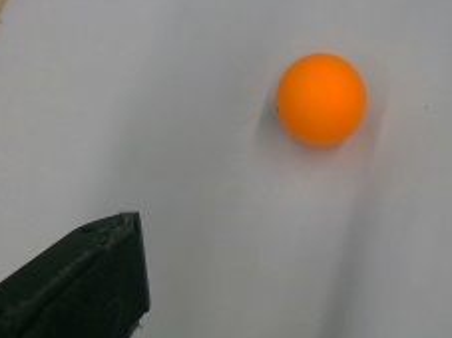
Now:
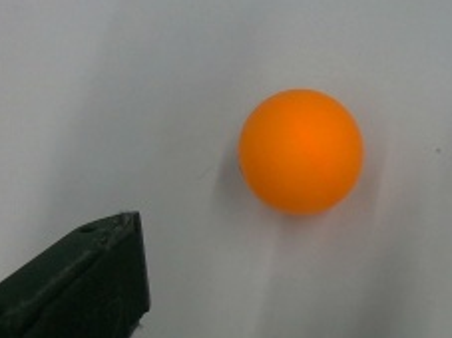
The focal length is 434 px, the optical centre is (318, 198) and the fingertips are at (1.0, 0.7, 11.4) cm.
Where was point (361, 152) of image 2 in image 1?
[365, 101]
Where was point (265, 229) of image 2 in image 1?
[292, 161]
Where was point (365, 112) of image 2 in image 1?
[372, 79]
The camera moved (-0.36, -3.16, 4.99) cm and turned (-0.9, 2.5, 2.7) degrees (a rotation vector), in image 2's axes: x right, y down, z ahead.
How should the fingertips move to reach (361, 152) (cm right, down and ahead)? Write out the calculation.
Same point in image 1: (365, 101)
Lens distortion: small
Corrected for the turn = (365, 101) rotated by (0.9, -2.5, -2.7) degrees = (341, 93)
Shift in y = 93 − 152 = -59 px
Pixels from centre = 93 − 198 = -105 px
Depth = (focal length × move down − pixels from centre × move ahead) ÷ shift = (434 × (-3.16) − (-105) × 4.99) ÷ (-59) = (-1371.44 − (-523.95)) ÷ (-59) = -847.49 ÷ (-59) = 14.4 cm
Right of the camera = (x − centre x) × depth ÷ focal length = (361 − 318) × 14.4 ÷ 434 = 1.4 cm
Down from the camera = (y − centre y) × depth ÷ focal length = (152 − 198) × 14.4 ÷ 434 = -1.5 cm
From the fingertips = (right, down, depth) − fingertips = (1.4, -1.5, 14.4) − (1.0, 0.7, 11.4) = (0.4, -2.2, 3.0) cm
Would closing now pinch that exact spot? no
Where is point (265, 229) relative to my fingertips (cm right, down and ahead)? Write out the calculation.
Same point in image 1: (292, 161)
Lens distortion: small
Corrected for the turn = (292, 161) rotated by (0.9, -2.5, -2.7) degrees = (271, 156)
Shift in y = 156 − 229 = -73 px
Pixels from centre = 156 − 198 = -42 px
Depth = (focal length × move down − pixels from centre × move ahead) ÷ shift = (434 × (-3.16) − (-42) × 4.99) ÷ (-73) = (-1371.44 − (-209.58)) ÷ (-73) = -1161.86 ÷ (-73) = 15.9 cm
Right of the camera = (x − centre x) × depth ÷ focal length = (265 − 318) × 15.9 ÷ 434 = -1.9 cm
Down from the camera = (y − centre y) × depth ÷ focal length = (229 − 198) × 15.9 ÷ 434 = 1.1 cm
From the fingertips = (right, down, depth) − fingertips = (-1.9, 1.1, 15.9) − (1.0, 0.7, 11.4) = (-2.9, 0.4, 4.5) cm
Would closing now pinch that exact spot? no
